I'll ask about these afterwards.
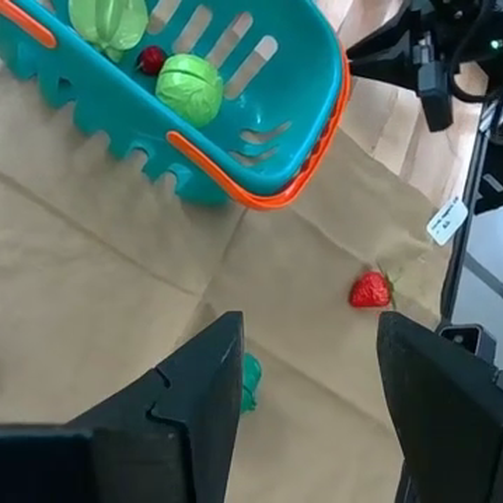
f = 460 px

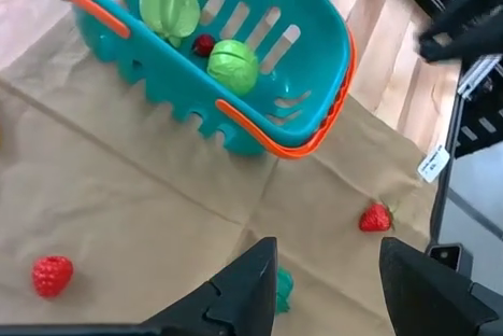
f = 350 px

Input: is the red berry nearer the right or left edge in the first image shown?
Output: left
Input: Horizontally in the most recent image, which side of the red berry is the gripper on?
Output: right
